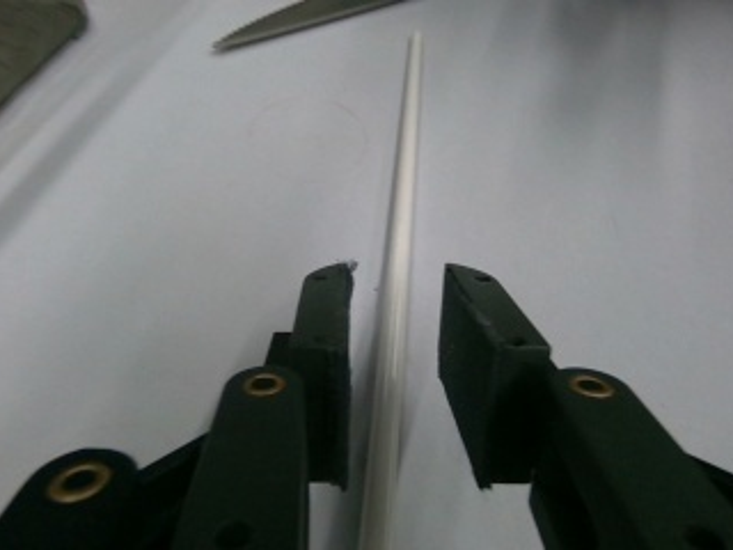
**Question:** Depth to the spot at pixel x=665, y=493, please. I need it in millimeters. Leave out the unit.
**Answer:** 52

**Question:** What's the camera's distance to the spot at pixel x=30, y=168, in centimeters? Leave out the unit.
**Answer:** 14.6

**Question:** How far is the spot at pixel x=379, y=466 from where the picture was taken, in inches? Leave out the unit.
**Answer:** 4.4

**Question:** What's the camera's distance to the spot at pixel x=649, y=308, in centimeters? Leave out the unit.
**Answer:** 14.1

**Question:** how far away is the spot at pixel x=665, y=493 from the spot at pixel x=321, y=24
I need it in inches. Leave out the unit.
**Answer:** 7.6

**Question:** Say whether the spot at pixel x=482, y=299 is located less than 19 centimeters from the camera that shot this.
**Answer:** yes

